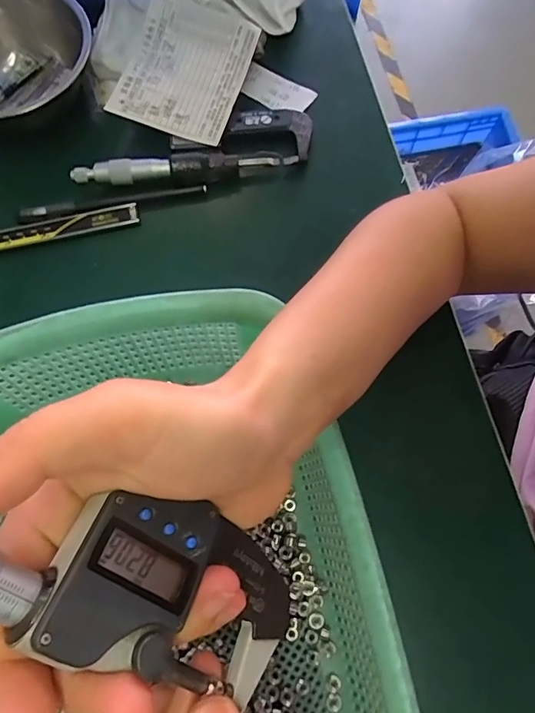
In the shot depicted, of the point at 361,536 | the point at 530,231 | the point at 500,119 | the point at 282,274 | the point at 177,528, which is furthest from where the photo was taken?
the point at 500,119

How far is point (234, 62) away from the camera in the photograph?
35.7cm

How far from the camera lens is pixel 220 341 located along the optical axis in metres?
0.28

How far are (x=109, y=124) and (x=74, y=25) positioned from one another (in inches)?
2.82

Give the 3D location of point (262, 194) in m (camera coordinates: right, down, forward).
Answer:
(-0.004, -0.130, 0.371)

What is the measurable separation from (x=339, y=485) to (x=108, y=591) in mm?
128

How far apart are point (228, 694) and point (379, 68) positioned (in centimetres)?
146.9

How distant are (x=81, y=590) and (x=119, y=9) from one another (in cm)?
43.5

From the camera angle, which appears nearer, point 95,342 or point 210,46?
point 95,342

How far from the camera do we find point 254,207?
1.236 ft

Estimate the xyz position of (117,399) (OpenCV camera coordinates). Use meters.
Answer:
(-0.043, 0.012, 0.132)

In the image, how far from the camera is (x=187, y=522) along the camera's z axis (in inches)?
6.07

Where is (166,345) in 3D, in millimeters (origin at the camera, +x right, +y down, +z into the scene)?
(-61, -7, 282)

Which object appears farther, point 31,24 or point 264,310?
point 31,24

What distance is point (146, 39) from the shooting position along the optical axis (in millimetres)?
362

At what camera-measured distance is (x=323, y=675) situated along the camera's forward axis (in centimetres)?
26.1

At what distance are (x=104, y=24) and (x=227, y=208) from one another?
0.18m

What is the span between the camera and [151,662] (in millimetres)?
134

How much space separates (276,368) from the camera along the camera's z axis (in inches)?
6.63

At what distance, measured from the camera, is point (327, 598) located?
269 mm

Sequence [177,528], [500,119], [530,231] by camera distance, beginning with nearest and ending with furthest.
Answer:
[177,528]
[530,231]
[500,119]

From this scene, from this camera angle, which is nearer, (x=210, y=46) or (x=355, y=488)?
(x=355, y=488)

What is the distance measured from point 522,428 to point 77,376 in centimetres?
34.6
